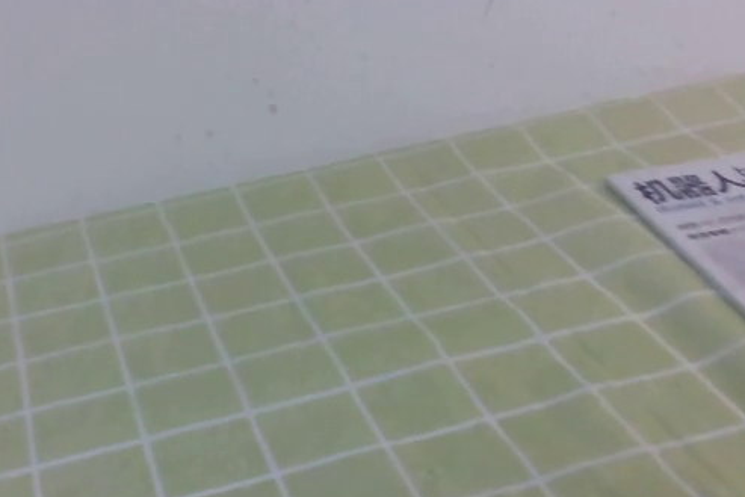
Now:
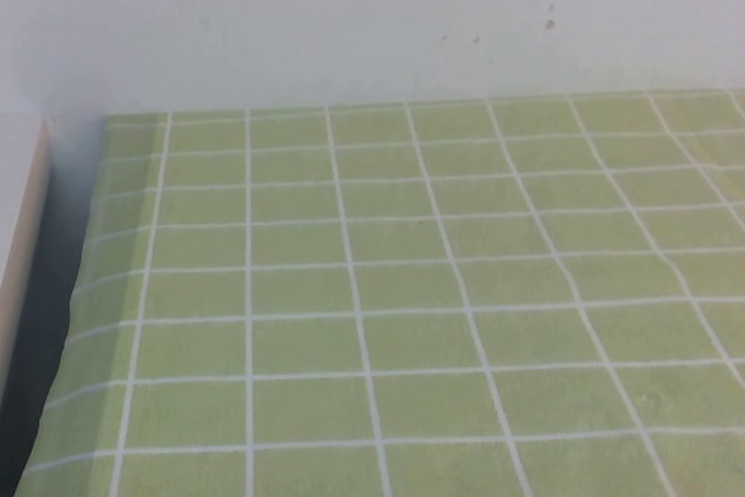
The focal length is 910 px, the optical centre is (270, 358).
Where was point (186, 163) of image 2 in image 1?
out of view
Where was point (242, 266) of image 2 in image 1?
[21, 410]
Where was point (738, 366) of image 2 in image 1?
[500, 422]
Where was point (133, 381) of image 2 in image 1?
out of view
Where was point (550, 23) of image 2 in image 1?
[273, 107]
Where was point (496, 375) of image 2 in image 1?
[286, 479]
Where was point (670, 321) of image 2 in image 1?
[432, 387]
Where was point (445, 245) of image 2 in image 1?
[218, 348]
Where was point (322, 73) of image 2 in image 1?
[70, 186]
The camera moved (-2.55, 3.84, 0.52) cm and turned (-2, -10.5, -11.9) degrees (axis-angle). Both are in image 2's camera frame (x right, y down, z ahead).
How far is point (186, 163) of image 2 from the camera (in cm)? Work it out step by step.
Same point in image 1: out of view, so can't triangulate
Depth ~ 53.1 cm
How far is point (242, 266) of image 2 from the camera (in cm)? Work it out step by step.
Same point in image 1: (21, 410)
Lens distortion: small
With the camera's turn undone = (21, 410) rotated by (2, 10.5, 11.9) degrees = (191, 343)
Shift in y = 343 - 266 = 77 px
Pixels from centre = 343 - 358 = -15 px
Depth = (focal length * move down - pixels from centre * move ahead) / shift = (910 * 3.84 - (-15) * 0.52) / 77 = (3494.4 - (-7.8)) / 77 = 3502.2 / 77 = 45.5 cm
